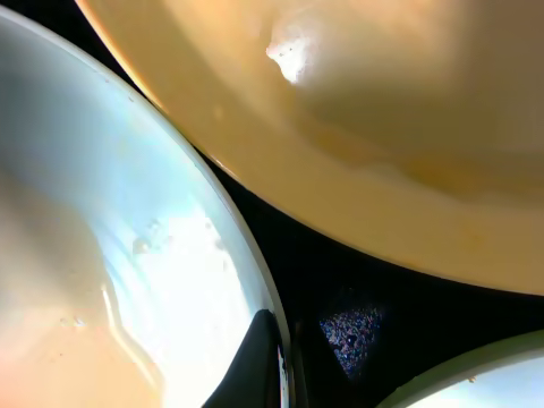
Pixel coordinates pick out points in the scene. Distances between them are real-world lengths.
Please estimate how far the point at 260,365 lies from the point at 464,253. Reply in plain English. I'd say 0.045 metres.
Check: the point at 536,73 nearer than 0.1 metres to camera? yep
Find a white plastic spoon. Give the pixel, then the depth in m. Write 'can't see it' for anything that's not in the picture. can't see it
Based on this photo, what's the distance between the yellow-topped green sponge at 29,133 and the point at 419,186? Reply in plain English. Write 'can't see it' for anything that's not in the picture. can't see it
Find a yellow plate. Give the pixel, then the depth in m. Write 'can't see it' for anything that's not in the picture. 426,113, 0.078 metres
